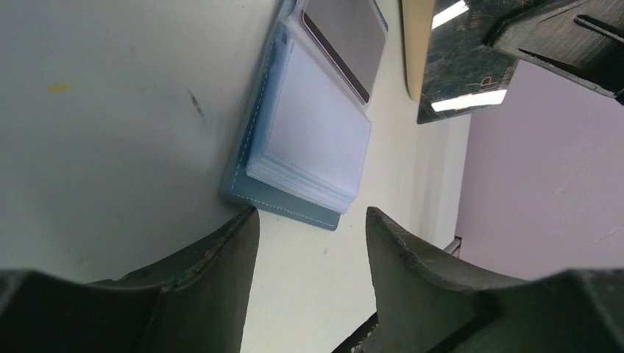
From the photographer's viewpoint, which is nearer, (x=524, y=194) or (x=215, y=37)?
(x=215, y=37)

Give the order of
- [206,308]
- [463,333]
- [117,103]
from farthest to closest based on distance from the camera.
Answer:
[117,103], [206,308], [463,333]

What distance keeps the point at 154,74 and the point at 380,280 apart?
105 mm

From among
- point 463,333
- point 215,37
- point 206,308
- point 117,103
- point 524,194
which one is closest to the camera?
point 463,333

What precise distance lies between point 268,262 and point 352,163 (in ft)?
0.262

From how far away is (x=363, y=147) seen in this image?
211 millimetres

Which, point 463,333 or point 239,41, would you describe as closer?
point 463,333

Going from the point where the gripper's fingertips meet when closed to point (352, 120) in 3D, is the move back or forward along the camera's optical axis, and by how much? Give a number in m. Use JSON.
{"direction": "forward", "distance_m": 0.047}

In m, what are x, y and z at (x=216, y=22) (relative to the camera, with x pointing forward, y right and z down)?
(0.123, -0.038, -0.061)

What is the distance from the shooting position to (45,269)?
0.088 m

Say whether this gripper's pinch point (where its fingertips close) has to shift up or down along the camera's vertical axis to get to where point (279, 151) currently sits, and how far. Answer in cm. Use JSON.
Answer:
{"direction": "up", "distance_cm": 2.9}

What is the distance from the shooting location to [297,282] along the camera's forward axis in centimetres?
19.3

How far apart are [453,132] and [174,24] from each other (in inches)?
18.81

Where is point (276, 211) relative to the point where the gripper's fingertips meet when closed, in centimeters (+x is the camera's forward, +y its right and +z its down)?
(0.6, -1.7, -0.1)

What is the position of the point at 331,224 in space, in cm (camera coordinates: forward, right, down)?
(19.9, 1.1, 3.0)

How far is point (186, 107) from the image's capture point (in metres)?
0.117

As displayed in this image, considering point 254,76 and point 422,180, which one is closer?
point 254,76

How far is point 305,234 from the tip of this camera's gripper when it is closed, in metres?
0.047

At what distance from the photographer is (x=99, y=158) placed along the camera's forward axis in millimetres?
96

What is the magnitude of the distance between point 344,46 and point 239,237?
5.16 inches

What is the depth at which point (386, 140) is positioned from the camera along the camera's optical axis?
0.279 m

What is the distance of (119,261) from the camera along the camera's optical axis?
0.104 metres

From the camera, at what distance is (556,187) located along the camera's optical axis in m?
0.597

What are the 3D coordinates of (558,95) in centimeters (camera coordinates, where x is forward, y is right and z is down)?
(58.9, 46.1, -15.4)

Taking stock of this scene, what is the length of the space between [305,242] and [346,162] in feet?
0.181

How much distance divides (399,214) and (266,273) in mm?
201

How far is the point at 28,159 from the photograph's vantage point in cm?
8.2
